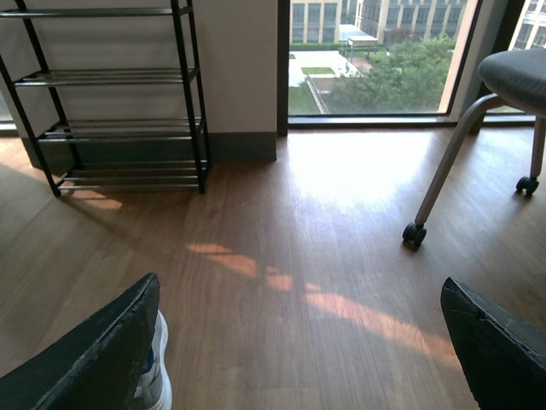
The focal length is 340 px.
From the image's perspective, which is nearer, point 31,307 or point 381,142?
point 31,307

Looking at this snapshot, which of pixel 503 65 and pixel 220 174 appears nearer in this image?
pixel 503 65

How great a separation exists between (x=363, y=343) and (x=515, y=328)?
0.629m

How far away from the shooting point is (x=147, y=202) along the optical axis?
1.076 m

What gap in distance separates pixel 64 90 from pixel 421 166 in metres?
1.320

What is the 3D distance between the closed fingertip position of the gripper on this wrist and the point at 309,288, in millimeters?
686

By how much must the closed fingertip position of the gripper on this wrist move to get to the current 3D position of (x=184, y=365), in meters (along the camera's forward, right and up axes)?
(0.513, -0.169, -0.261)

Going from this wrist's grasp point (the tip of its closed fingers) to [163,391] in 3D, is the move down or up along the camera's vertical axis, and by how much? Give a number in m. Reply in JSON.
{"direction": "down", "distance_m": 0.272}

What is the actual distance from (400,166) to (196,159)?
75.6 cm

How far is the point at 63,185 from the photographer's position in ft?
3.813

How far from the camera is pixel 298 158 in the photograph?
4.443 feet

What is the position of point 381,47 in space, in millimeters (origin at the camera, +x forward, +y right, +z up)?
(1519, 489, 728)

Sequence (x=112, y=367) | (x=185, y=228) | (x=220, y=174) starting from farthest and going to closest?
1. (x=220, y=174)
2. (x=185, y=228)
3. (x=112, y=367)

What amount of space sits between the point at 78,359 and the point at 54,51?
1.319 meters

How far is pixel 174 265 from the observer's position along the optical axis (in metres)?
0.832

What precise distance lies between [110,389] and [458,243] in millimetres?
985

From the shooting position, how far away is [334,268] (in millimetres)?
816

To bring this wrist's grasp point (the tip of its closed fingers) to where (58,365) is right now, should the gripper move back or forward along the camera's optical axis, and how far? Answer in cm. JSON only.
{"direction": "back", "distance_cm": 3.7}

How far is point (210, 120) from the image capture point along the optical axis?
1.238m

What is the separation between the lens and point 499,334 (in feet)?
0.247

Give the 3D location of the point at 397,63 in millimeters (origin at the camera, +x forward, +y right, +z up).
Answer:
(1557, 576, 671)

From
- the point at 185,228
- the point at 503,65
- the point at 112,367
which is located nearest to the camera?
the point at 112,367

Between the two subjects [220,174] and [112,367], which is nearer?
[112,367]

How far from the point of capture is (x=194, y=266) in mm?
828

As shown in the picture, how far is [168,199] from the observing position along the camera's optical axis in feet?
3.580

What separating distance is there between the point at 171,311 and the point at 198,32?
0.850 meters

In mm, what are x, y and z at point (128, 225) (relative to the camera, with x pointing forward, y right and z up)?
(972, -416, -46)
